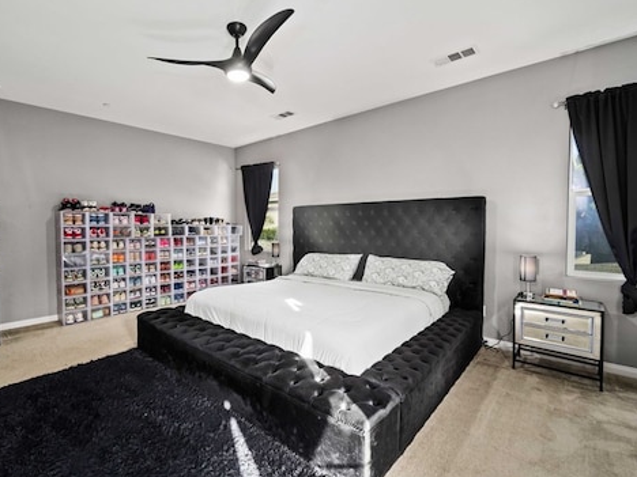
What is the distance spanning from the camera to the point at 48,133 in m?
4.04

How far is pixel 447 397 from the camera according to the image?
277cm

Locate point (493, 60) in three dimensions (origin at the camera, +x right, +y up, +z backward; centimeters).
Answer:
(161, 169, -346)

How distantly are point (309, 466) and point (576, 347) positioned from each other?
2515mm

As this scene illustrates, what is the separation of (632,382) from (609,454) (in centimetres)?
132

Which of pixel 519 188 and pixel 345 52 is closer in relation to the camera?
pixel 345 52

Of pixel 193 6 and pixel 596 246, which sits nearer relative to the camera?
pixel 193 6

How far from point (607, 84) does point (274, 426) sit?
3.92 m

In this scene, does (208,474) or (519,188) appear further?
(519,188)

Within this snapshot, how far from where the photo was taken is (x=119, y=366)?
2.88 m

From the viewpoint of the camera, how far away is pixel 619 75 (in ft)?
10.7

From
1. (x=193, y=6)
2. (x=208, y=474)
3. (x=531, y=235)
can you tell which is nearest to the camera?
(x=208, y=474)

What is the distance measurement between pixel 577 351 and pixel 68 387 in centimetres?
417

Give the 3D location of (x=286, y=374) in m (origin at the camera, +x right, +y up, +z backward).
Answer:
(-0.22, -0.85, -2.09)

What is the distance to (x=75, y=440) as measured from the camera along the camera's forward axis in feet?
6.14

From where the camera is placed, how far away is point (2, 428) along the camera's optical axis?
75.4 inches

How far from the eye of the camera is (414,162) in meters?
4.35

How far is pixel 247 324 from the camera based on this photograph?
2720 millimetres

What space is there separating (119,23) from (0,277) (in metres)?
3.48

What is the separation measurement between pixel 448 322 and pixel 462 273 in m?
0.78

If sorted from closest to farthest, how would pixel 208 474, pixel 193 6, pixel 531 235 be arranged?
1. pixel 208 474
2. pixel 193 6
3. pixel 531 235

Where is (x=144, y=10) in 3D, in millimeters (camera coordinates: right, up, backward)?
(-1275, 1665, -2293)
